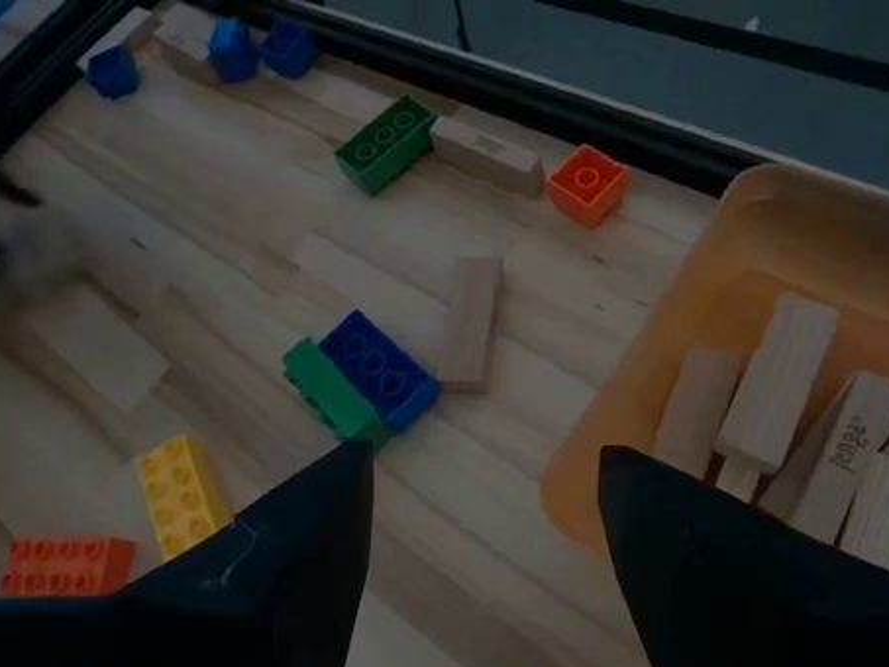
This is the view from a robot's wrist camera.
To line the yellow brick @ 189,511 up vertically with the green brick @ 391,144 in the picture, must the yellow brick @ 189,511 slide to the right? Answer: Yes
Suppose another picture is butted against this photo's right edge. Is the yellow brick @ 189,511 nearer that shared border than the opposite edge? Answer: No
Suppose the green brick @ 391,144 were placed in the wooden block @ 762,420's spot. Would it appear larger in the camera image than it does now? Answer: Yes
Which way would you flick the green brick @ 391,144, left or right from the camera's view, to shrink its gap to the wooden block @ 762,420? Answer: Right
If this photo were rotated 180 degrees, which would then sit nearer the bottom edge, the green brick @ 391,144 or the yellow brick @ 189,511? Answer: The green brick
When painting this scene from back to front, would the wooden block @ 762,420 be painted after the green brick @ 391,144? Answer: Yes
